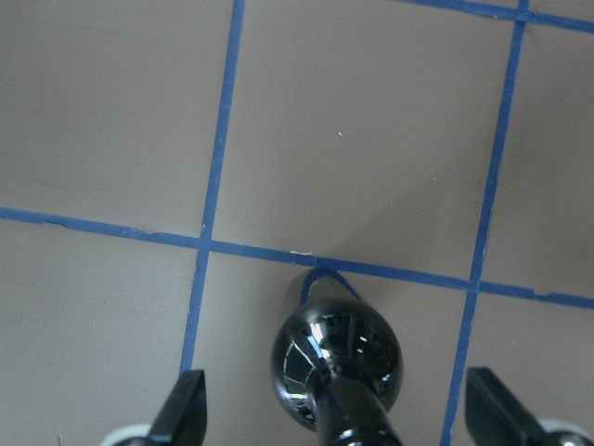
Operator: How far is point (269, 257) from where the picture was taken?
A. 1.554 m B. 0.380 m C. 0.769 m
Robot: B. 0.380 m
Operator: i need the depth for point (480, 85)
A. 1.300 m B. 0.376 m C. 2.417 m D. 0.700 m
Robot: B. 0.376 m
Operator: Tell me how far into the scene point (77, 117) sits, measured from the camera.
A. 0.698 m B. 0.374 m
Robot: B. 0.374 m
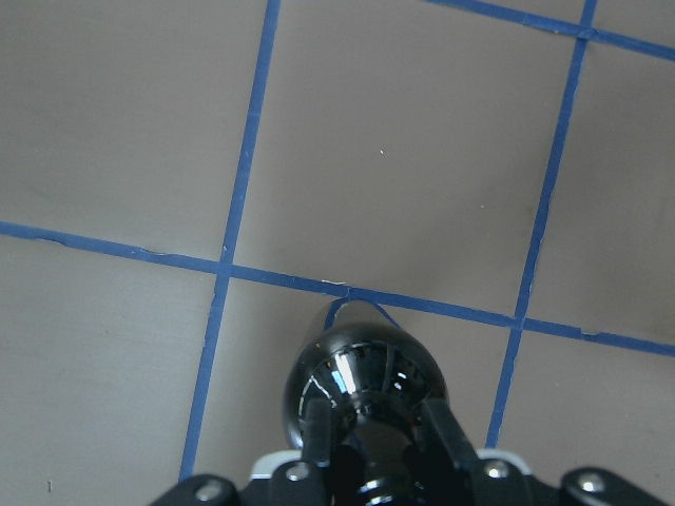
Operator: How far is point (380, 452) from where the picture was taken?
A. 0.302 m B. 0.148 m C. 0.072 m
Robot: B. 0.148 m
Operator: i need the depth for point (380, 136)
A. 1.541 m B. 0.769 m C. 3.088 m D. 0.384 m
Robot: D. 0.384 m
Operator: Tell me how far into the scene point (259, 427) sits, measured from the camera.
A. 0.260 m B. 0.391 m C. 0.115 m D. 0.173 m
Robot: B. 0.391 m
